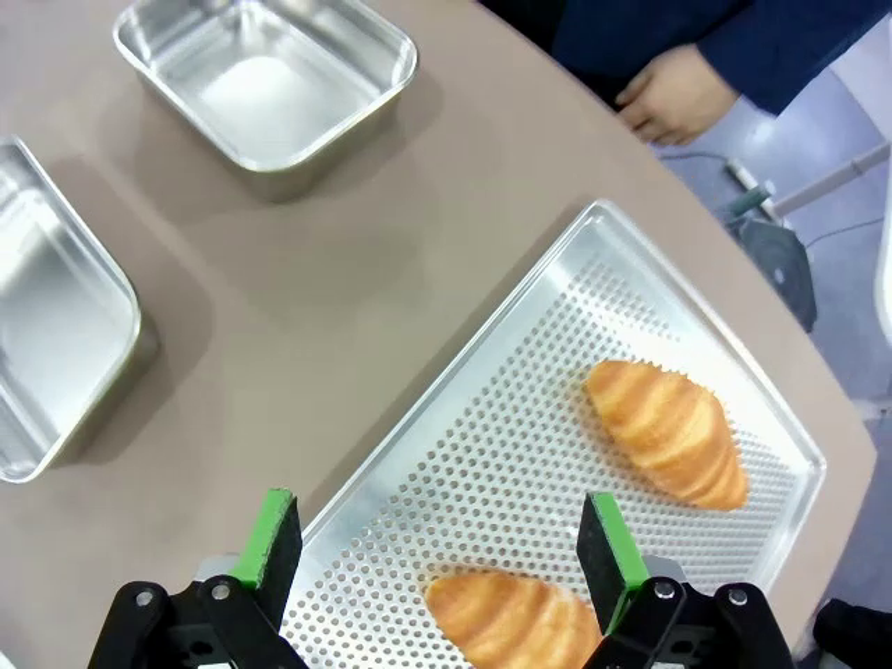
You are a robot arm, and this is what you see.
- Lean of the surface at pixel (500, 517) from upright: 89 degrees
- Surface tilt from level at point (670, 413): 21 degrees
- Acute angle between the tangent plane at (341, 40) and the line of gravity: 23 degrees
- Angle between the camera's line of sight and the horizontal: 75 degrees
